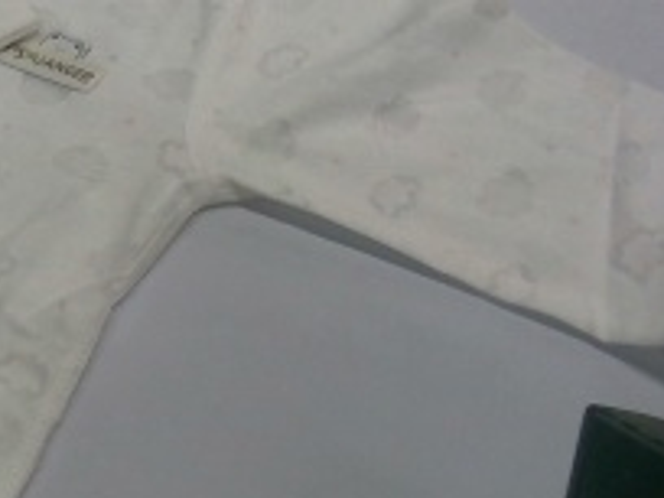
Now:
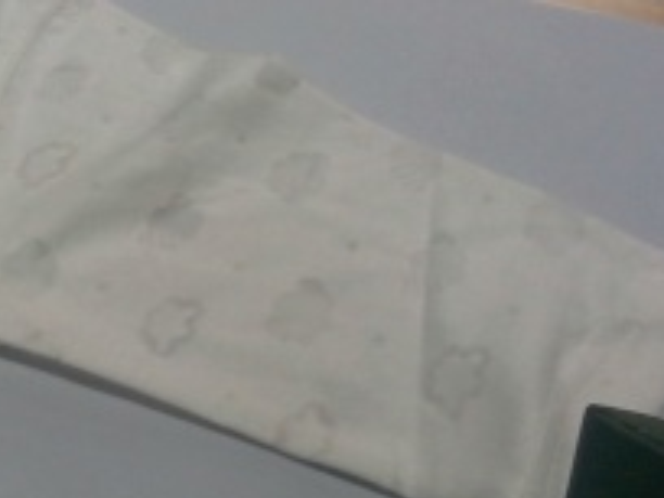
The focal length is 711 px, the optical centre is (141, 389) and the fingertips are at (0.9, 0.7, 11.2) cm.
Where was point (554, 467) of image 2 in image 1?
out of view
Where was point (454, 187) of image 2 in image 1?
[639, 108]
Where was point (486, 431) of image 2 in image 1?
out of view
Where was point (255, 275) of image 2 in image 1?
[466, 163]
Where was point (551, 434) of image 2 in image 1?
out of view
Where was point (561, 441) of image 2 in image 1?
out of view
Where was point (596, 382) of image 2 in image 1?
out of view
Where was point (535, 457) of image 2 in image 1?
out of view
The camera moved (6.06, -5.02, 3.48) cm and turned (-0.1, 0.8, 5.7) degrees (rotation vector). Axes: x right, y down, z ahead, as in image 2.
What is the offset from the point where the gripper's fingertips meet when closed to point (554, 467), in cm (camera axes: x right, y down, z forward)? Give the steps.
Same point in image 1: out of view, so can't triangulate
Depth by eye ≈ 15.1 cm
Right of the camera = (x − centre x) × depth ÷ focal length = (554 − 141) × 15.1 ÷ 711 = 8.8 cm
Down from the camera = (y − centre y) × depth ÷ focal length = (467 − 389) × 15.1 ÷ 711 = 1.7 cm
Offset = (right, down, depth) − fingertips = (8.8, 1.7, 15.1) − (0.9, 0.7, 11.2) = (7.9, 1.0, 3.9) cm
Would the fingertips close on that exact spot? no
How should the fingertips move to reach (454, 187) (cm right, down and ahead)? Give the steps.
Same point in image 1: (639, 108)
Lens distortion: small
Without the rotation = (639, 108) rotated by (0.1, -0.8, -5.7) degrees = (595, 62)
Parallax in x = 595 − 454 = 141 px
Pixels from centre = 595 − 141 = 454 px
Depth = (focal length × move right − pixels from centre × move ahead) ÷ parallax = (711 × 6.06 − 454 × 3.48) ÷ 141 = (4308.66 − 1579.92) ÷ 141 = 2728.74 ÷ 141 = 19.4 cm
Right of the camera = (x − centre x) × depth ÷ focal length = (454 − 141) × 19.4 ÷ 711 = 8.5 cm
Down from the camera = (y − centre y) × depth ÷ focal length = (187 − 389) × 19.4 ÷ 711 = -5.5 cm
Offset = (right, down, depth) − fingertips = (8.5, -5.5, 19.4) − (0.9, 0.7, 11.2) = (7.6, -6.2, 8.2) cm
Would the fingertips close on that exact spot? no
